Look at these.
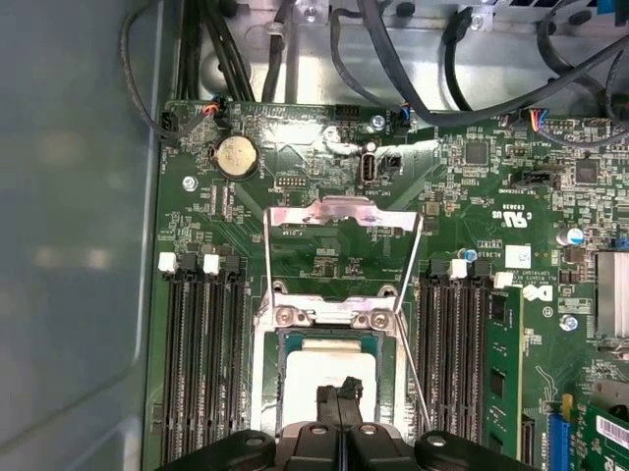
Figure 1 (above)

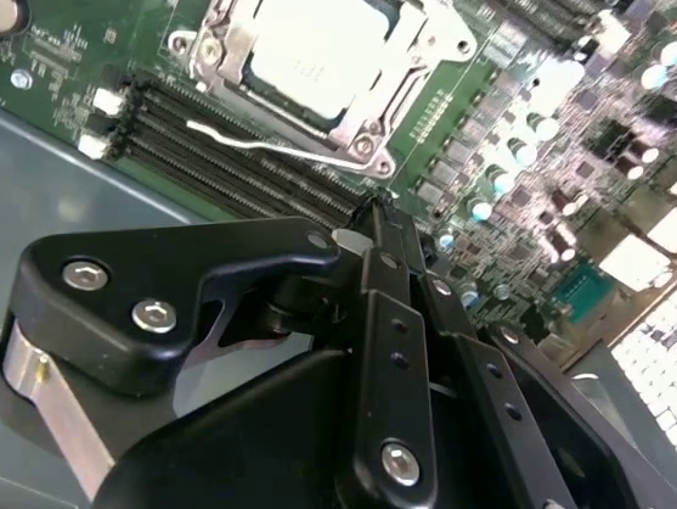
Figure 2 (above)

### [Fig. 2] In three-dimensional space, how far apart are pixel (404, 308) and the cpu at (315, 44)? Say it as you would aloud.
Twelve centimetres

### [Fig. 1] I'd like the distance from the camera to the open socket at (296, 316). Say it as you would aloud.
Nineteen centimetres

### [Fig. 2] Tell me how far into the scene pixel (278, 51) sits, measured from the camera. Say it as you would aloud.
Eighteen centimetres

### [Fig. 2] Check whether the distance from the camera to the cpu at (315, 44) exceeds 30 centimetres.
No

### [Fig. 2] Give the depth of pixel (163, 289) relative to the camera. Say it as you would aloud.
Eight centimetres

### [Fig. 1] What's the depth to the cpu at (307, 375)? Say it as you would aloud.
Nineteen centimetres

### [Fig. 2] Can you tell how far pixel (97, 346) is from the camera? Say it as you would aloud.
Seven centimetres

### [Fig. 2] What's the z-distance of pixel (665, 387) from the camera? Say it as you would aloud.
Seventeen centimetres

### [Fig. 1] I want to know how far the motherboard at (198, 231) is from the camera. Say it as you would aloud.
Twenty centimetres

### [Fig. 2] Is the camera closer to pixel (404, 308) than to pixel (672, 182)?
Yes

